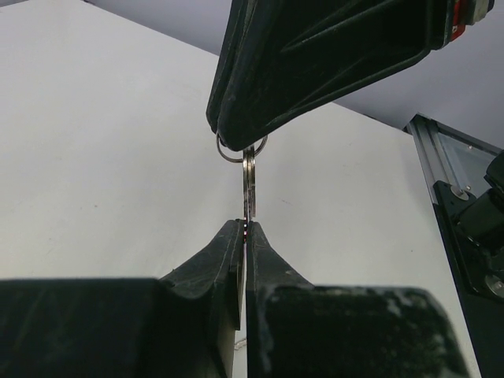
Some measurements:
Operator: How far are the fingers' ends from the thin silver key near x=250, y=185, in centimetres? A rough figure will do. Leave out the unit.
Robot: 3
